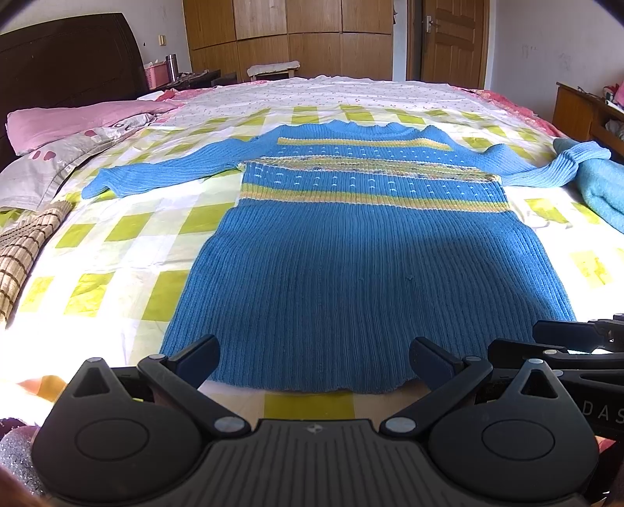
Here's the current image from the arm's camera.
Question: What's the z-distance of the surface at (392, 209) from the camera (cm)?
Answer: 28.8 cm

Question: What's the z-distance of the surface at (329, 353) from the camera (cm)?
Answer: 18.1 cm

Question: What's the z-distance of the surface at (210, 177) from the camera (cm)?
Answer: 36.1 cm

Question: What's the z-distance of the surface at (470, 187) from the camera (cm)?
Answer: 32.1 cm

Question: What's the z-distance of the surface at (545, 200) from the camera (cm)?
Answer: 31.7 cm

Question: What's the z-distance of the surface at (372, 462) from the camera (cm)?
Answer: 4.8 cm

